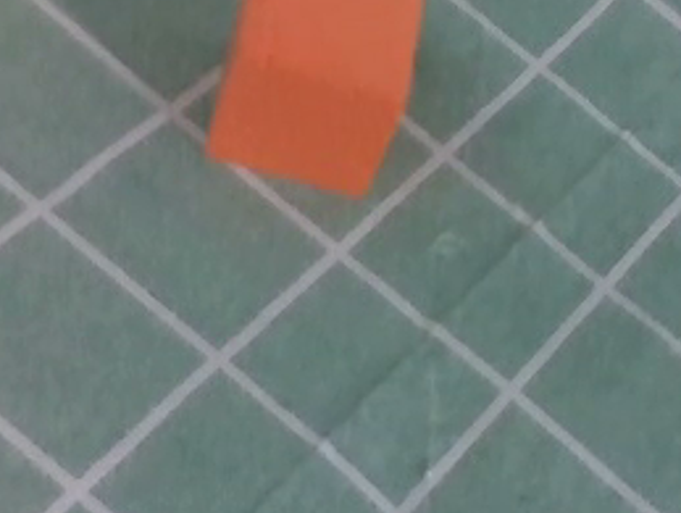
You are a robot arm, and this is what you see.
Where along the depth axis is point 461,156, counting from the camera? 37.2 centimetres.
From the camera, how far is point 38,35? 35.8 centimetres.
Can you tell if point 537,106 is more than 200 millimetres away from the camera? Yes.
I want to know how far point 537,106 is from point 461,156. 2.8 centimetres.
